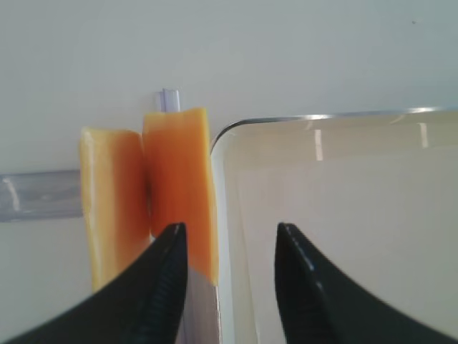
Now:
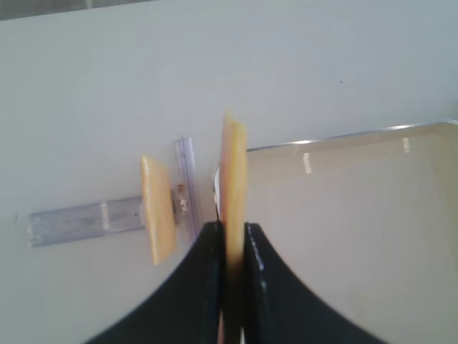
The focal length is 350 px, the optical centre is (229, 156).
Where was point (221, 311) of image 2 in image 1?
on the gripper
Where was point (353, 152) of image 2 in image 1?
[414, 131]
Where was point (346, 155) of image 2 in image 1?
[402, 135]
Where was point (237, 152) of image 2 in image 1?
moved
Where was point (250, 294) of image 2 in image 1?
on the gripper
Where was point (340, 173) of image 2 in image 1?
[390, 160]
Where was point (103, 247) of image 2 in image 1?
[47, 230]
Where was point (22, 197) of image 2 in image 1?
out of view
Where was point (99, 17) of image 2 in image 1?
out of view
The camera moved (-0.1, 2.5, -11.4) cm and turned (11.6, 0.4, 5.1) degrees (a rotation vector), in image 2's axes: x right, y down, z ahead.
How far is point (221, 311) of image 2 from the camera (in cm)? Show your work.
Same point in image 1: it moves with the camera, so can't triangulate
Estimated depth ≈ 9.4 cm
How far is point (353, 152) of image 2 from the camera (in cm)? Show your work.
Same point in image 1: (414, 131)
Lens distortion: small
Without the rotation = (414, 131) rotated by (-11.6, -0.4, -5.1) degrees = (411, 186)
Shift in x = 411 − 353 = 58 px
Pixels from centre = 411 − 229 = 182 px
Depth = (focal length × move right − pixels from centre × move ahead) ÷ shift = (350 × (-0.1) − 182 × (-11.4)) ÷ 58 = (-35 − (-2074.8)) ÷ 58 = 2039.8 ÷ 58 = 35.2 cm
